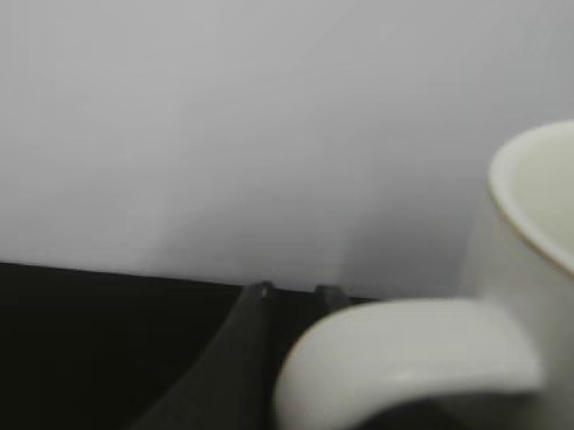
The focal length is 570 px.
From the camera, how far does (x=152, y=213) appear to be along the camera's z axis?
0.926 feet

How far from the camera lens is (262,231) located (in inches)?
11.34

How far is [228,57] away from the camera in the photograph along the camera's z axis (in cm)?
24.8

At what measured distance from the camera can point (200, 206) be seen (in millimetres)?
281

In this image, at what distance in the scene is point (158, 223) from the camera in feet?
0.94

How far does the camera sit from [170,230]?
0.29m
